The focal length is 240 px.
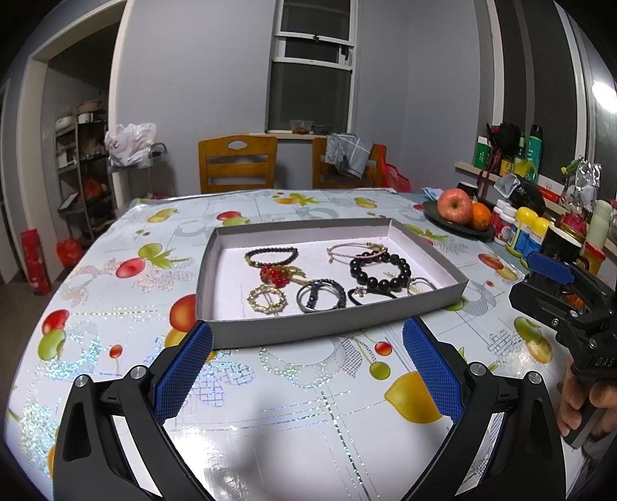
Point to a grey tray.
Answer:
(328, 331)

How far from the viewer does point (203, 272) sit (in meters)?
0.24

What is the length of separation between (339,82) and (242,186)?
0.91m

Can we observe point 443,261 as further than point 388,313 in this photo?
Yes

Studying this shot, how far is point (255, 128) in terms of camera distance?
3.823 feet

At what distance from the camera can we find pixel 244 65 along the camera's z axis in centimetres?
95.5

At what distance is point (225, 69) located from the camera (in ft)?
3.06

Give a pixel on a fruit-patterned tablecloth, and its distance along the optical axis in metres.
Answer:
(116, 293), 0.229 metres

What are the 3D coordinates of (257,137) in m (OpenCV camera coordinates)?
(-0.264, -0.601, 1.092)

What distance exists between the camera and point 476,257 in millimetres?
379

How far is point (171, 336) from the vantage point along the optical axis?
193mm

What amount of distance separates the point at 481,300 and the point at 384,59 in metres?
1.59

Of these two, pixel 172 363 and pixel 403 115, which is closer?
pixel 172 363

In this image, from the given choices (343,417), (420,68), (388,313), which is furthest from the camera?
(420,68)

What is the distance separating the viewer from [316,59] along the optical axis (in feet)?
3.62

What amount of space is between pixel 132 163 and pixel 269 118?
0.81 metres

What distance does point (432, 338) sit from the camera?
88 millimetres

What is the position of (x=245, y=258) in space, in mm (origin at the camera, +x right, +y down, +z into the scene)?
(-85, 5, 313)

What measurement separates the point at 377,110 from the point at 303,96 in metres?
0.48
